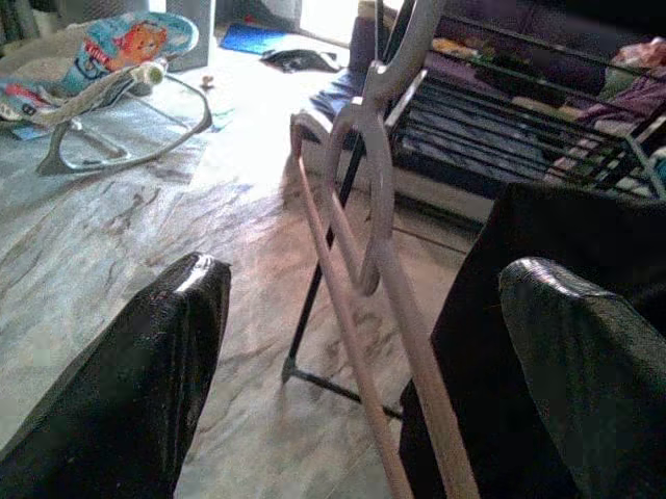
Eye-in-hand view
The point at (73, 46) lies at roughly 137 cm from the camera.
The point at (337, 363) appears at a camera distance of 93 cm.
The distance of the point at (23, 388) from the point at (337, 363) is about 60 cm.
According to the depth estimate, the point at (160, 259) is 106 cm from the camera.
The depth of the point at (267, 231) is 121 cm.
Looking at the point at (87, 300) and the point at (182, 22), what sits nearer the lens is the point at (87, 300).
